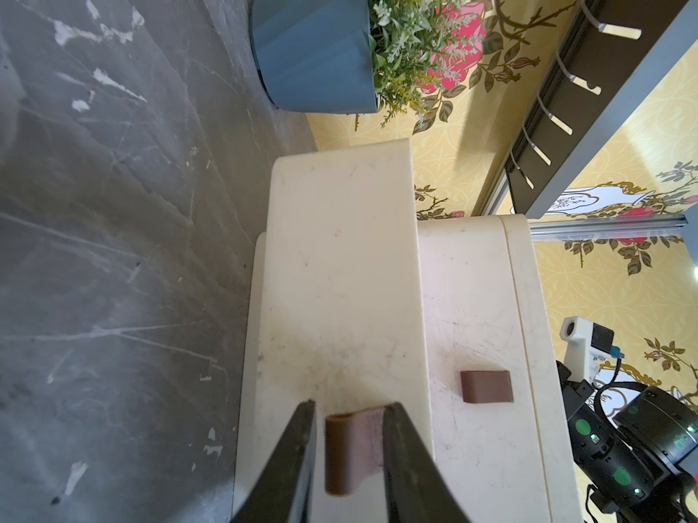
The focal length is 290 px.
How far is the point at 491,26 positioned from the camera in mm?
395

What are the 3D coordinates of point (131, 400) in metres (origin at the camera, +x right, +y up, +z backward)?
(-0.110, -0.066, -0.148)

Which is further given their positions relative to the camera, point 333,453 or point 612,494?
point 612,494

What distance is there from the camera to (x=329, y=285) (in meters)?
0.130

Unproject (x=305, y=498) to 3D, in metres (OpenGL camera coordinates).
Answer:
(-0.012, -0.063, -0.084)

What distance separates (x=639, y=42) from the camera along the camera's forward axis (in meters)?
0.273

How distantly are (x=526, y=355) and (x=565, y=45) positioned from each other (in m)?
0.394

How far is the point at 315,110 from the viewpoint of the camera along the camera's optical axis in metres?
0.338

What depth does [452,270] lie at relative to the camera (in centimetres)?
24.8

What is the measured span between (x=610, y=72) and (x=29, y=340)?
498mm

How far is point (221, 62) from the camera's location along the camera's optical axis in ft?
0.782

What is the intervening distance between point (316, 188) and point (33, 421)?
0.458 ft

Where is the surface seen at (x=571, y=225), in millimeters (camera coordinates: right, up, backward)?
(647, 98, -857)

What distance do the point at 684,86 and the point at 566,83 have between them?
281 mm

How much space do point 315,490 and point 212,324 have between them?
150mm

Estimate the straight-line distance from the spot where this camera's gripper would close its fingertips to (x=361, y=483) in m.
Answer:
0.021

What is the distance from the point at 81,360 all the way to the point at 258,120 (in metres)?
0.253

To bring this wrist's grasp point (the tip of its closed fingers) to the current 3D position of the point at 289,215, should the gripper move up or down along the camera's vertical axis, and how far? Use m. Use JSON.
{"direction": "up", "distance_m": 0.069}

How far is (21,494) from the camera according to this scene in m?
0.105

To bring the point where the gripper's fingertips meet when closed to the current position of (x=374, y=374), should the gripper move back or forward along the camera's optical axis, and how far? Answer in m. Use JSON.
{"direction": "forward", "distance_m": 0.021}

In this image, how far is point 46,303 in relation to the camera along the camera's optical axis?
0.371 feet

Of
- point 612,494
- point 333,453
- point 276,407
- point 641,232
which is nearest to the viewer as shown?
point 333,453

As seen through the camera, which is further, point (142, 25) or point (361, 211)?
point (142, 25)

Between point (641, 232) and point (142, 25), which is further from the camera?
point (641, 232)

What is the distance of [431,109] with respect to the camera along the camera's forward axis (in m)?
0.517

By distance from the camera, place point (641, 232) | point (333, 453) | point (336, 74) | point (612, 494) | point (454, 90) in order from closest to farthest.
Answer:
point (333, 453)
point (336, 74)
point (612, 494)
point (454, 90)
point (641, 232)

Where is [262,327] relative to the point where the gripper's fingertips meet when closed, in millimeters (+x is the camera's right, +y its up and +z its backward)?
(-38, 21, -35)
